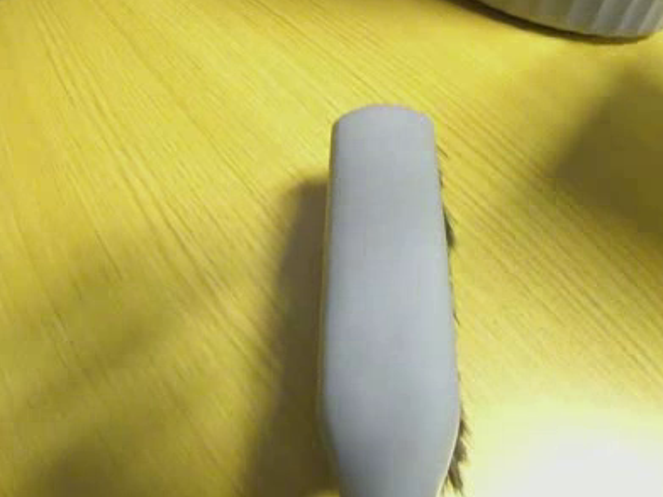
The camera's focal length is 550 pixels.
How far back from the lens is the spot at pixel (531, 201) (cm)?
20.2 centimetres

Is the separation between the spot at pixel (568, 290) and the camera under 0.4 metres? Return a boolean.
true

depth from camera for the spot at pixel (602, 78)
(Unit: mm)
243 millimetres

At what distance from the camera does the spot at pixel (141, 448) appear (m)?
0.157 metres

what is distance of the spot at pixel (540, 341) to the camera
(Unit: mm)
172 millimetres

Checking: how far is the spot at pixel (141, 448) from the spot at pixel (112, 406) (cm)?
1.9 centimetres

